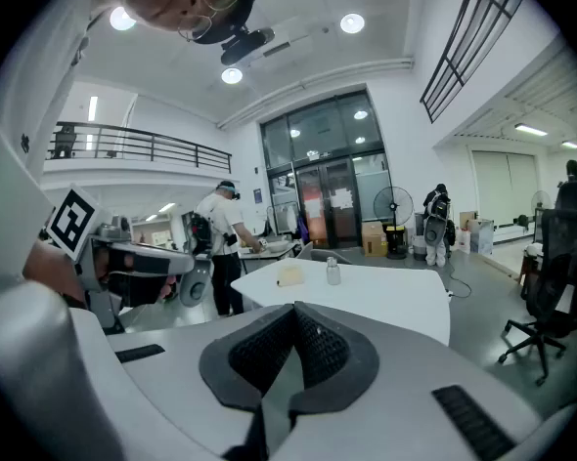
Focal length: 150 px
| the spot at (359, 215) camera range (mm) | 3695 |
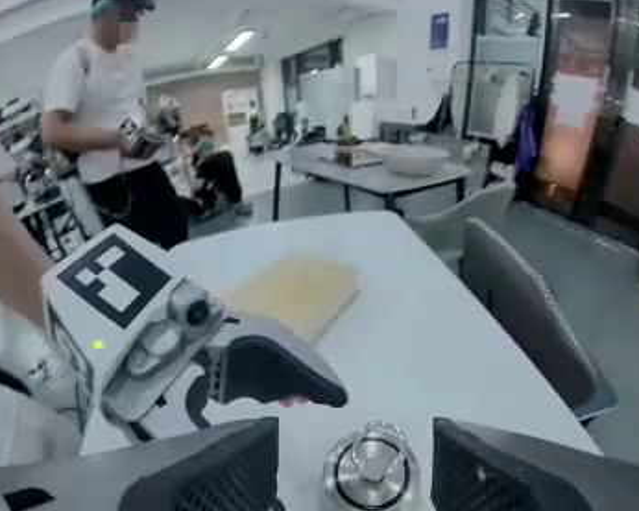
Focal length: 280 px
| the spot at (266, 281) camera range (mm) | 432 |
